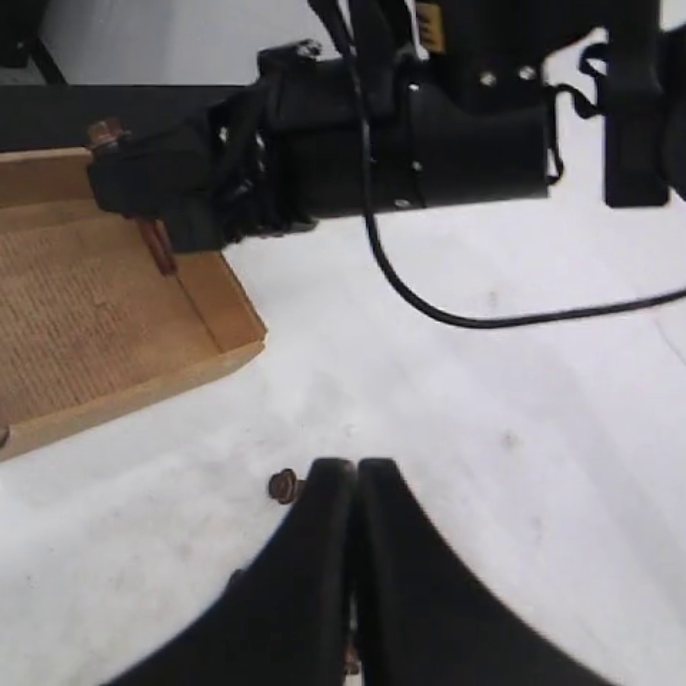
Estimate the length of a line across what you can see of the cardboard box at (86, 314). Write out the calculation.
True span ≈ 15.7 cm
Edges: (7, 154), (133, 409)
Apparent span = √((133 - 7)² + (409 - 154)²) = 284 px
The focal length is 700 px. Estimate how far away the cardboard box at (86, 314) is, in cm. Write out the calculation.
Distance from the camera = focal length · true span / apparent span = 700 · 15.7 / 284 = 38.7 cm
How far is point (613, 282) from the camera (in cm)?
79.6
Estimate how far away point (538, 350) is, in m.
0.64
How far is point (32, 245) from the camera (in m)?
0.41
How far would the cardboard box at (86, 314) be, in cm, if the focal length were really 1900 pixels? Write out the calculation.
Distance from the camera = focal length · true span / apparent span = 1900 · 15.7 / 284 = 105.0 cm
